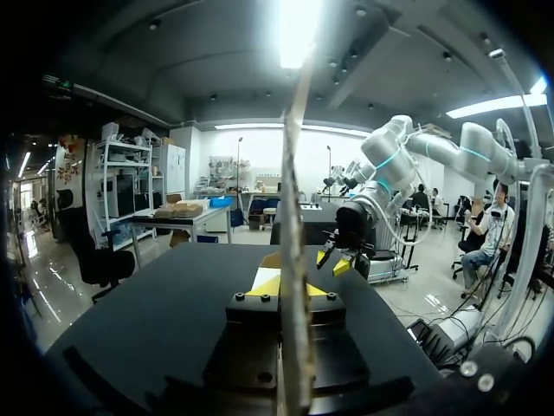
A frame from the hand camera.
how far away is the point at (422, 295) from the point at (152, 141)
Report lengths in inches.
roughly 191.4 inches
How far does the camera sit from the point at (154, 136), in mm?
It's about 2635 millimetres away.
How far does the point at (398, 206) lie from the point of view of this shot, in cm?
Maybe 163.1 centimetres.
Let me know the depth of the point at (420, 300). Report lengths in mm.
I'd say 1284 millimetres.
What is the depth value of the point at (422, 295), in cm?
133.2 centimetres or so.
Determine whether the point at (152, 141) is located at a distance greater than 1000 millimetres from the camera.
Yes
